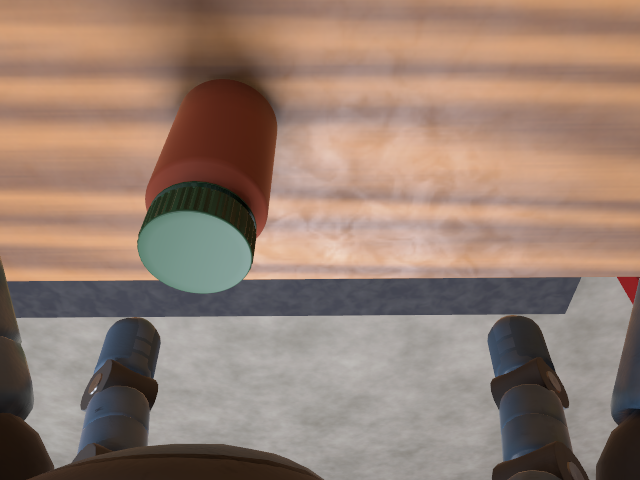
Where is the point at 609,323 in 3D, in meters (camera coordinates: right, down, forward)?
(1.021, 0.295, 1.890)

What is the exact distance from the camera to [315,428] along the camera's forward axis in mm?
2358

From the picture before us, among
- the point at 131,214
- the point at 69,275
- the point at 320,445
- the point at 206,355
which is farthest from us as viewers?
the point at 320,445

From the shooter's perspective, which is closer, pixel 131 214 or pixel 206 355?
pixel 131 214

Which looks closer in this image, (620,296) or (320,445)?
(620,296)

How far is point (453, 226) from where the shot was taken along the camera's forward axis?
48.6cm

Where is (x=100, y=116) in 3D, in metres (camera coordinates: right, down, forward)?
(-0.169, -0.095, 0.413)

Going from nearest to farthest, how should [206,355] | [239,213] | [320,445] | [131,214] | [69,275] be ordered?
[239,213], [131,214], [69,275], [206,355], [320,445]

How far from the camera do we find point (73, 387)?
2145mm

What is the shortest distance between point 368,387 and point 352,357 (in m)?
0.211

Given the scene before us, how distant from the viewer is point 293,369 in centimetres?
206.8

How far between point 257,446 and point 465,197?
2.265 meters

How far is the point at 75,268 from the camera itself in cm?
52.1

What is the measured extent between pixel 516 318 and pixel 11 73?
382 millimetres

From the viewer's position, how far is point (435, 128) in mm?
420

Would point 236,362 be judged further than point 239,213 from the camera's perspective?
Yes

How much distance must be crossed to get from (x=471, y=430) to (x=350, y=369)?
71.8 cm

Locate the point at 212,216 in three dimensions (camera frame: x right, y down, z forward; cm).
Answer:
(-5.7, -1.2, 28.4)

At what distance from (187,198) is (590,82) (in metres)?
0.306

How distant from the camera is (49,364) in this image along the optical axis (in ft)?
6.704

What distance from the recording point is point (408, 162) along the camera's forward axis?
441 millimetres

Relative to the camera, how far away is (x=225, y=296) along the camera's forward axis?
176.8 centimetres

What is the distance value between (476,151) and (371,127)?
0.089 m
